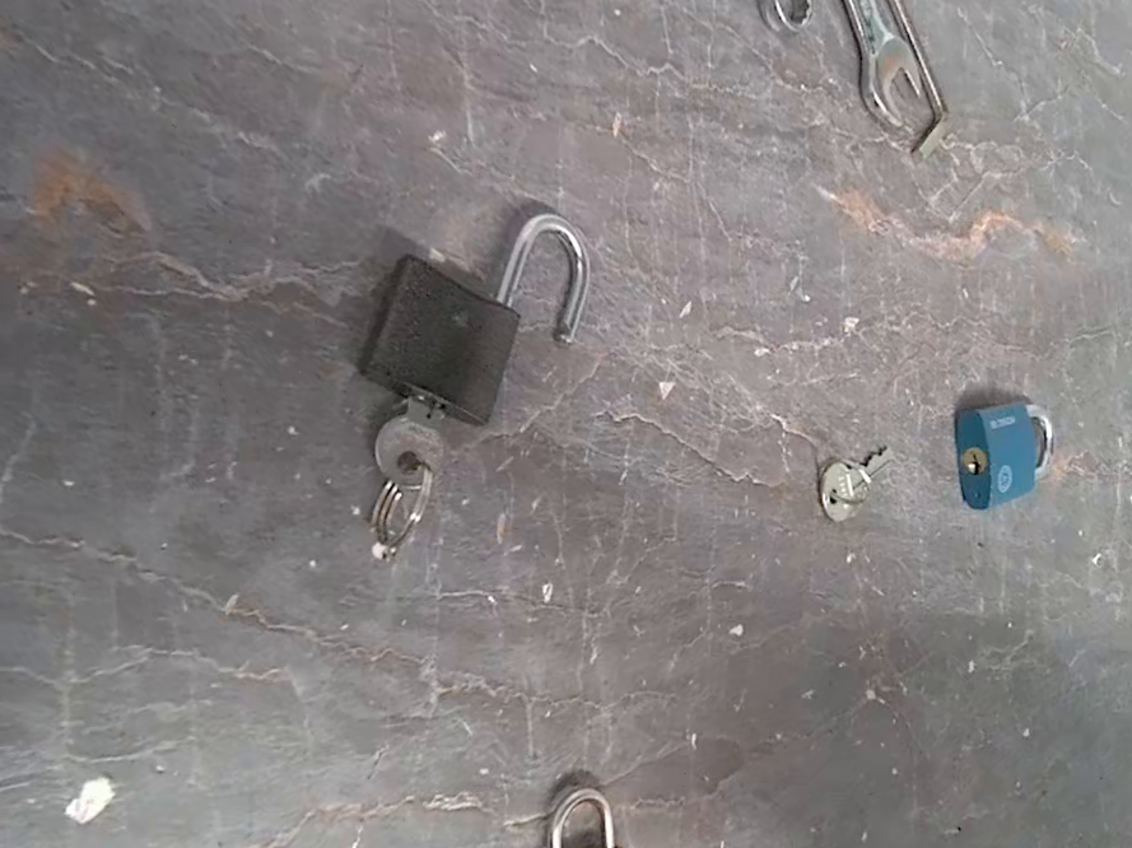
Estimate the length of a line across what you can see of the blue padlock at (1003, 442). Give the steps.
True span ≈ 3.9 cm
Opposite edges: (1001, 403), (1007, 504)
Span in the image = sqrt((1007 - 1001)^2 + (504 - 403)^2) = 101 px
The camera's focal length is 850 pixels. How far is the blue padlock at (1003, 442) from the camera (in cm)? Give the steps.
Distance = focal length * true span / span in the image = 850 * 3.9 / 101 = 32.8 cm
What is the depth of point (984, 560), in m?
0.360
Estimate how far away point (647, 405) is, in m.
0.254
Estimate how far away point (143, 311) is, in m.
0.175
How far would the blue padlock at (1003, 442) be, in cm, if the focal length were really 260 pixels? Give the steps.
Distance = focal length * true span / span in the image = 260 * 3.9 / 101 = 10.0 cm
